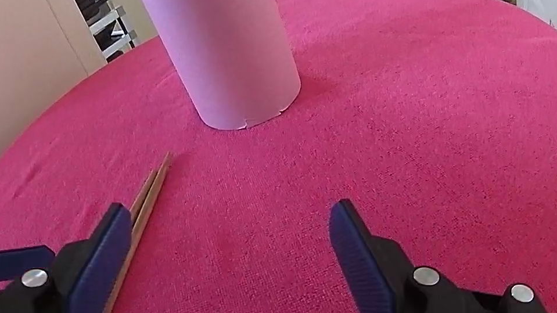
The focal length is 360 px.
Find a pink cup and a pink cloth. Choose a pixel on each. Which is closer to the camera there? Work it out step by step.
Pink cup: pixel (216, 17), depth ≈ 19.8 cm
Pink cloth: pixel (478, 140), depth ≈ 15.0 cm
Comparison: 15.0 < 19.8
Answer: pink cloth
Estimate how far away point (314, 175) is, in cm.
17.9
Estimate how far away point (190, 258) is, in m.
0.166
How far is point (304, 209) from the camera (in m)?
0.165
